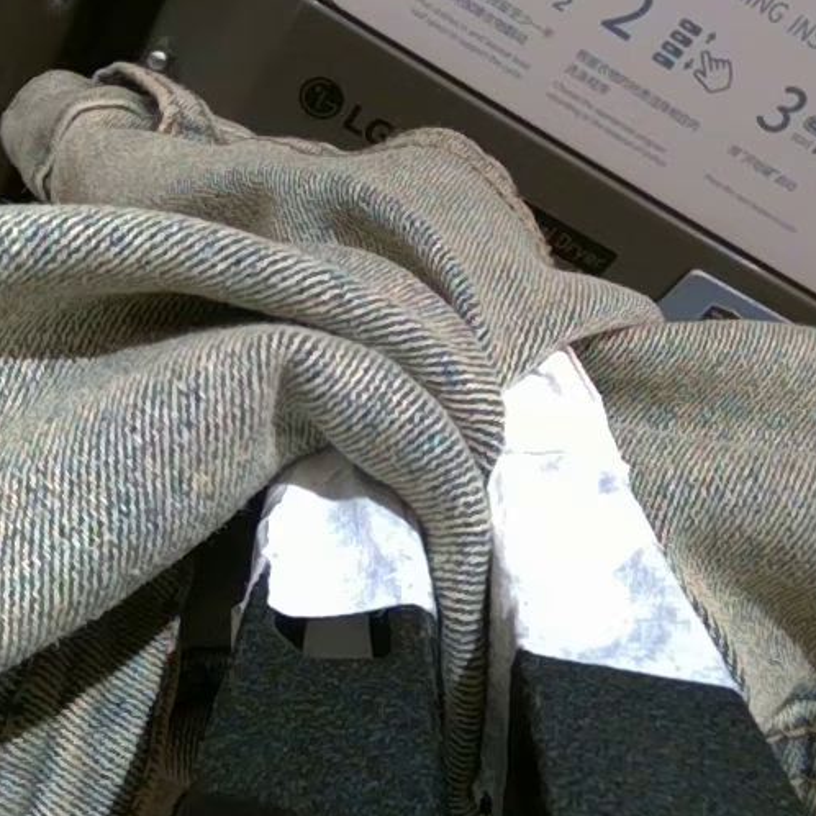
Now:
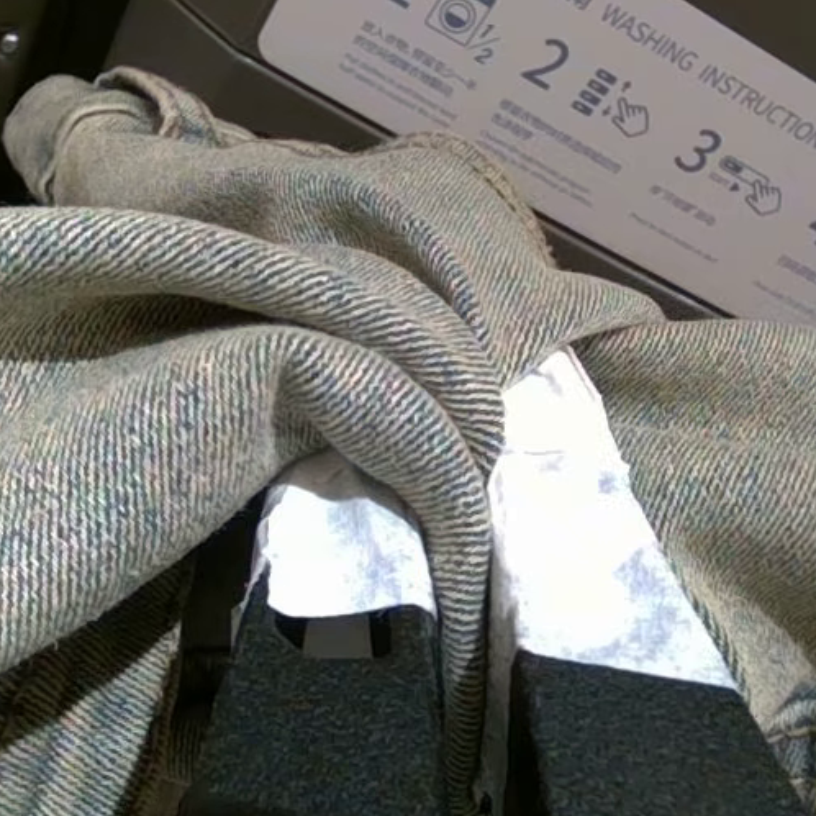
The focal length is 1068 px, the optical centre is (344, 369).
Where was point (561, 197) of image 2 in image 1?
[635, 156]
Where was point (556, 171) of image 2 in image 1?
[631, 128]
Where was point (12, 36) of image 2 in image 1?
out of view
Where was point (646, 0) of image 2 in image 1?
out of view
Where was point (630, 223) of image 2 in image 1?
[705, 186]
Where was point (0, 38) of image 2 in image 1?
out of view
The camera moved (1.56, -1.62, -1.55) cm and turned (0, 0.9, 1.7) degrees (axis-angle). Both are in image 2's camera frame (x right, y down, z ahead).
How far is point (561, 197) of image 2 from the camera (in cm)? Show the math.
Same point in image 1: (635, 156)
Lens distortion: small
Without the rotation = (635, 156) rotated by (0, -0.9, -1.7) degrees = (611, 149)
Disparity in x = 611 − 561 = 50 px
Pixels from centre = 611 − 344 = 267 px
Depth = (focal length × move right − pixels from centre × move ahead) ÷ disparity = (1068 × 1.56 − 267 × (-1.55)) ÷ 50 = (1666.08 − (-413.85)) ÷ 50 = 2079.93 ÷ 50 = 41.6 cm
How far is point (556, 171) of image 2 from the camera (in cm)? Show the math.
Same point in image 1: (631, 128)
Lens distortion: small
Without the rotation = (631, 128) rotated by (0, -0.9, -1.7) degrees = (606, 121)
Disparity in x = 606 − 556 = 50 px
Pixels from centre = 606 − 344 = 262 px
Depth = (focal length × move right − pixels from centre × move ahead) ÷ disparity = (1068 × 1.56 − 262 × (-1.55)) ÷ 50 = (1666.08 − (-406.1)) ÷ 50 = 2072.18 ÷ 50 = 41.4 cm
